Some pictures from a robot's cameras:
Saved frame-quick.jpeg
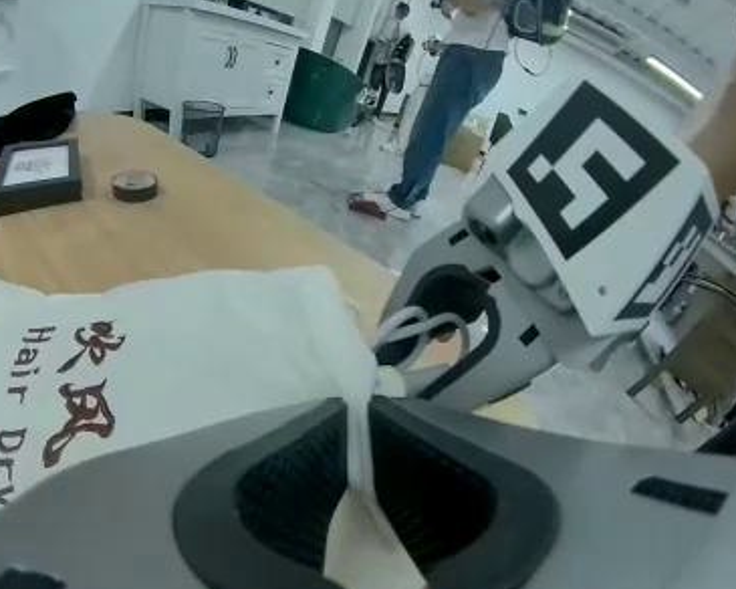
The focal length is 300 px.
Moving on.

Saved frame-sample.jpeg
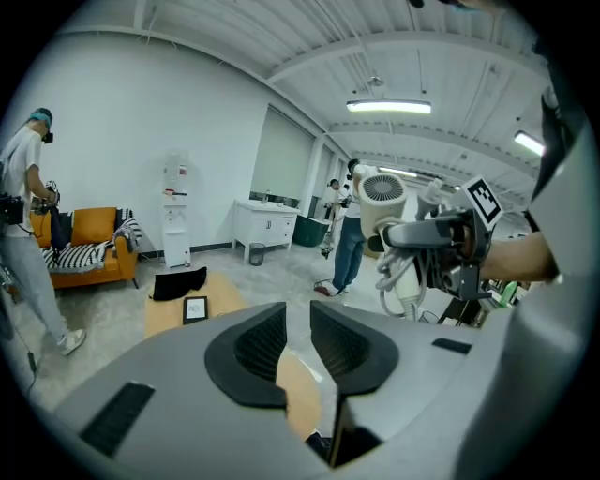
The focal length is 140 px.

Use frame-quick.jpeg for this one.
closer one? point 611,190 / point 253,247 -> point 611,190
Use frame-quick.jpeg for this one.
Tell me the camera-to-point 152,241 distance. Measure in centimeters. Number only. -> 26.5
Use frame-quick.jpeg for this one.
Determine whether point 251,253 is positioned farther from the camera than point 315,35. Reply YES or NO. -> NO
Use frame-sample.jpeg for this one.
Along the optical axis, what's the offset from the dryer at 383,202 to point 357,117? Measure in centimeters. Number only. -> 203.4
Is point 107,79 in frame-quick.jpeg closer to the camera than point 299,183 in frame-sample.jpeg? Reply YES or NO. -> YES
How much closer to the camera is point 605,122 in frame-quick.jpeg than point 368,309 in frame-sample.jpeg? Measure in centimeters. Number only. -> 133.1
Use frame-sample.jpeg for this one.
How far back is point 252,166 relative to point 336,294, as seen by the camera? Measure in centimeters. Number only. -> 42.6
